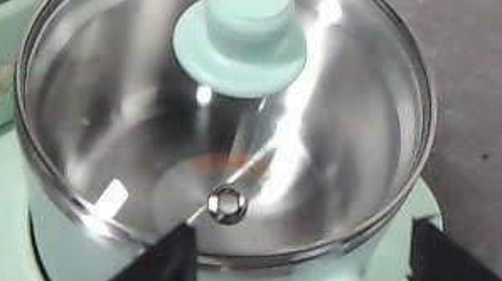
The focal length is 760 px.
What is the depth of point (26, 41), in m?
0.28
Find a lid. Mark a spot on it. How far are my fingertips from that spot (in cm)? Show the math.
Where the fingertips would meet: at (307, 247), depth ≈ 12.3 cm
Lid: at (140, 133), depth ≈ 32.6 cm
Forward = object depth - fingertip depth = 32.6 - 12.3 = 20.3 cm
Right of the fingertips ≈ -7.0 cm
Down from the fingertips ≈ 0.0 cm
Distance = sqrt(forward^2 + right^2 + down^2) = sqrt(20.3^2 + (-7.0)^2 + 0.0^2) = 21.5 cm
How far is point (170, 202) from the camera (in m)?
0.33
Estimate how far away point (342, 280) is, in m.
0.27
